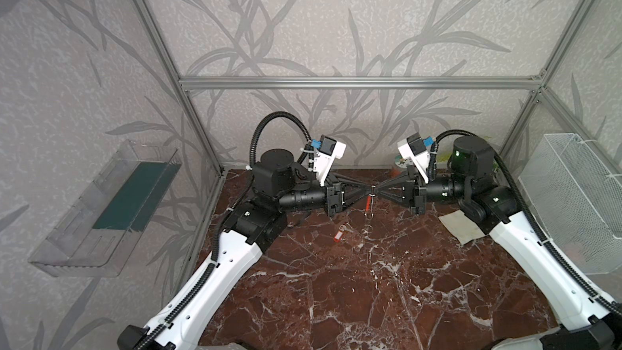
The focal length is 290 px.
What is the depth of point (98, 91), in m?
0.681
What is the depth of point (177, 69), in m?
0.931
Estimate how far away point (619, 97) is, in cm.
73.0
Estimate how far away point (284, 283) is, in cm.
91.7
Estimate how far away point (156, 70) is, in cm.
88.6
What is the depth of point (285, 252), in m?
0.985
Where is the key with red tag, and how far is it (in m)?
(342, 228), 1.050 m
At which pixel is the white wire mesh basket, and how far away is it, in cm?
(600, 235), 63.0 cm
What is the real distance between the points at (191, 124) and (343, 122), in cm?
55.6
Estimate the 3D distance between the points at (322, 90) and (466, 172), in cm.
65.6
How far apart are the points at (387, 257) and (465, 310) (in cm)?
27.7
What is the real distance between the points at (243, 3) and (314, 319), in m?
0.916
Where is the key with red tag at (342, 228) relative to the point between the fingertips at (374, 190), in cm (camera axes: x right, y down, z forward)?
-7.1, 13.3, 43.8
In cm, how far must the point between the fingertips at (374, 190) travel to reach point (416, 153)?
11.7
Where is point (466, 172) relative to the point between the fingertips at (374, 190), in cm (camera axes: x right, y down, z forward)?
16.3, -3.3, -7.5
